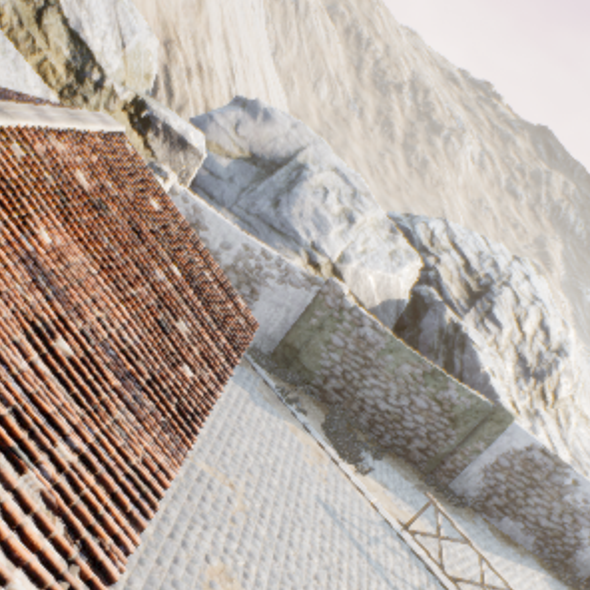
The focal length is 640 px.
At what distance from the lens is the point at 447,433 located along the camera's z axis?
20.0m

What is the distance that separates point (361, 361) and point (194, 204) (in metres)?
6.81

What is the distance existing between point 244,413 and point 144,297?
833 centimetres

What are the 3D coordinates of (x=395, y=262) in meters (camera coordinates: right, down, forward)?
(3.37, -0.94, 23.22)

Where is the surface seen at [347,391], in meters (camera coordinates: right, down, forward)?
(1.59, 3.11, 19.96)

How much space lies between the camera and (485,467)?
20079 mm

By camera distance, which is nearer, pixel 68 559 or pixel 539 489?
pixel 68 559

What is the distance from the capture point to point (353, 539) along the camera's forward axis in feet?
46.0

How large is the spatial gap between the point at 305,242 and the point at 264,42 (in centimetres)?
6475

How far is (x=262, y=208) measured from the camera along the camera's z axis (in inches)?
822

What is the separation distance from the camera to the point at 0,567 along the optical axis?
371cm

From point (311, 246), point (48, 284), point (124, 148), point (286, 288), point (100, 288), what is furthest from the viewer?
point (311, 246)

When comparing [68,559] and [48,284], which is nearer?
[68,559]

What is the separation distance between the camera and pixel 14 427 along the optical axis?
15.2 ft

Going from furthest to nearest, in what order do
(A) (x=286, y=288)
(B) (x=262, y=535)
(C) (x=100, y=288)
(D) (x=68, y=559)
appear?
(A) (x=286, y=288)
(B) (x=262, y=535)
(C) (x=100, y=288)
(D) (x=68, y=559)

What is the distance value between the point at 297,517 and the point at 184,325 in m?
6.47

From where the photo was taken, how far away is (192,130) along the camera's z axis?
1940 cm

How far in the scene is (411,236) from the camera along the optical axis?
2733 cm

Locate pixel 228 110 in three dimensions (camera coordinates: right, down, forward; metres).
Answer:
(-2.48, -6.24, 23.70)

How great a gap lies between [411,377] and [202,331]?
1159 centimetres

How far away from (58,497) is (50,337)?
1.81m

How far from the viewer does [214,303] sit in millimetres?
10460

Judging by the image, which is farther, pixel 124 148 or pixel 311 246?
pixel 311 246
